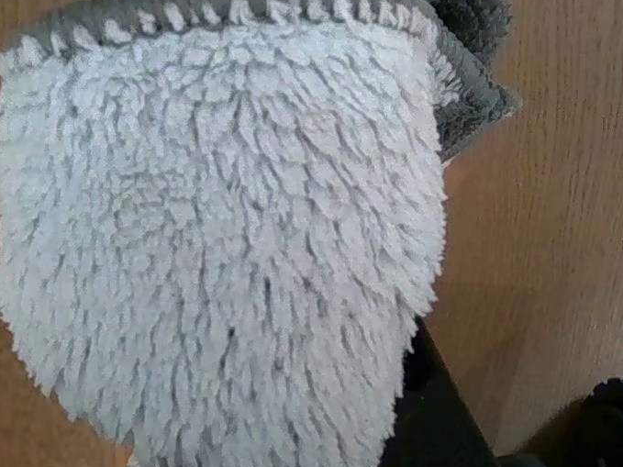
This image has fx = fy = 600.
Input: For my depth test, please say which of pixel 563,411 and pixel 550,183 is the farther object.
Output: pixel 563,411
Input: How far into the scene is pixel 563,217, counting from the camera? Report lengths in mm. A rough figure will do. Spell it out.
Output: five hundred eight millimetres
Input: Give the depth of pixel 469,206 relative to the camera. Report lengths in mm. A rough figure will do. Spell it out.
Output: four hundred ninety-eight millimetres
